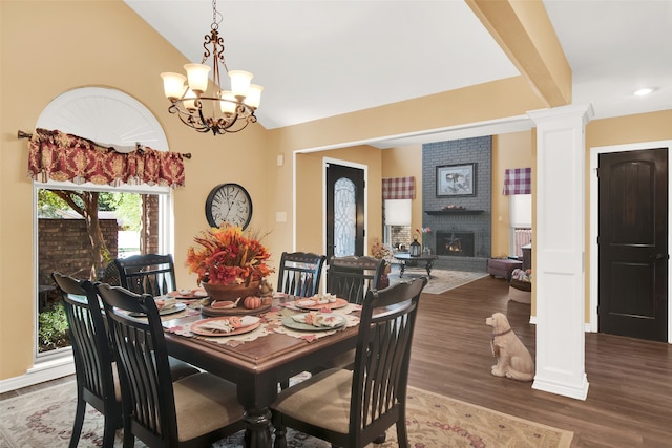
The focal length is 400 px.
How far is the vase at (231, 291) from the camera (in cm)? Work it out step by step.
Endpoints: (206, 291), (259, 290)
Physical span ≈ 30.6 cm
Apparent span = √((259 - 206)² + (291 - 290)²) = 53 px
Depth = focal length · physical span / apparent span = 400 · 30.6 / 53 = 230.9 cm
